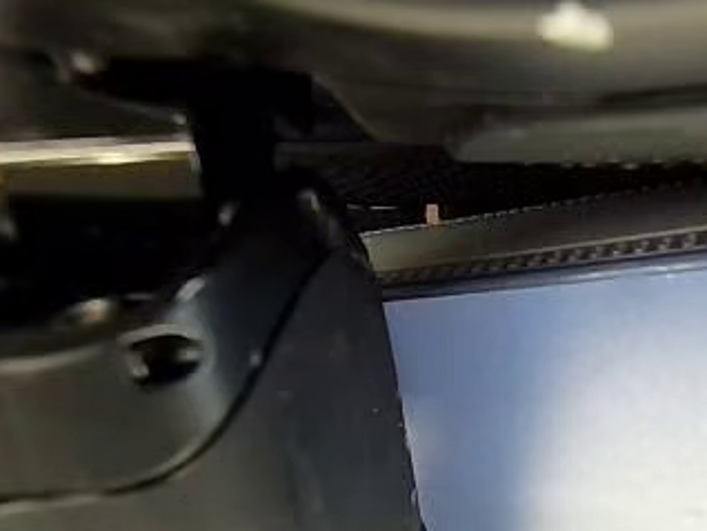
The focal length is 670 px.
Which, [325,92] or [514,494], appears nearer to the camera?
[325,92]

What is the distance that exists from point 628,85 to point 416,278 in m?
0.032

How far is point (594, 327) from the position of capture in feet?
0.211

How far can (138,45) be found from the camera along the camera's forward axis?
0.056 m

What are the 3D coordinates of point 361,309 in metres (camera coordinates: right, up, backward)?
(0.001, -0.005, -0.068)

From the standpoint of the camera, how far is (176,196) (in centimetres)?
5.7

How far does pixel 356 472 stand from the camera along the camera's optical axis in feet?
0.218

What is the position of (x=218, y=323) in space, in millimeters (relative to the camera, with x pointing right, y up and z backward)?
(-10, -5, -54)

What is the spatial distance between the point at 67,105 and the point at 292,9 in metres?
0.021

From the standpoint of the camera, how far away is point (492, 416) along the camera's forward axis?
7.6cm

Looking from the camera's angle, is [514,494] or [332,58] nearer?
[332,58]

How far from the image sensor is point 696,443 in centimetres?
6.3

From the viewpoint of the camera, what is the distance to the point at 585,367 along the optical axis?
0.067 m

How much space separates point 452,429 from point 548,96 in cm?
4.3

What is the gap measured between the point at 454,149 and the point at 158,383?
1.24 inches

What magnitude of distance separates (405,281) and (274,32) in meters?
0.033

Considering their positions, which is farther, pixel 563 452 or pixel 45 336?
pixel 563 452

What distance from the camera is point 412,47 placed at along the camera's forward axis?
0.051 m

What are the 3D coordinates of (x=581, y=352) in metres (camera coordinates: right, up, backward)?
(0.023, -0.009, -0.066)

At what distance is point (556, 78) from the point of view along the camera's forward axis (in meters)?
0.052
